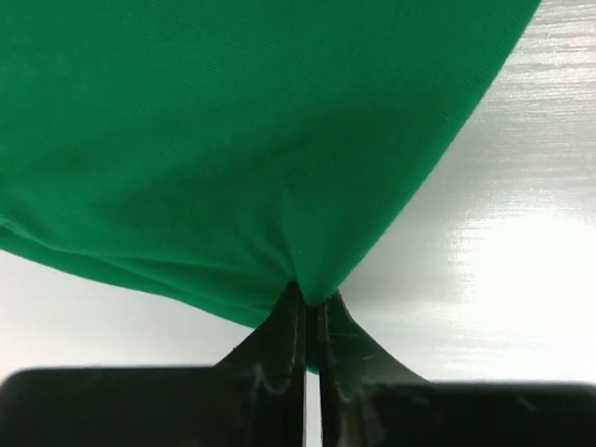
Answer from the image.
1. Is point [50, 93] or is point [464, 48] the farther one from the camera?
point [50, 93]
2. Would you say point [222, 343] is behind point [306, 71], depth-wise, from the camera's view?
Yep.
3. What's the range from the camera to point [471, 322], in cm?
14.1
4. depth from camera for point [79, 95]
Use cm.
13.5
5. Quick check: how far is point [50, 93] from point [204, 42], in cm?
5.6
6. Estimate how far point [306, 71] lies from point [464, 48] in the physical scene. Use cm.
3.9
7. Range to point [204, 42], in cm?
11.8
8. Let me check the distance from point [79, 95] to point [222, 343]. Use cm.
10.2
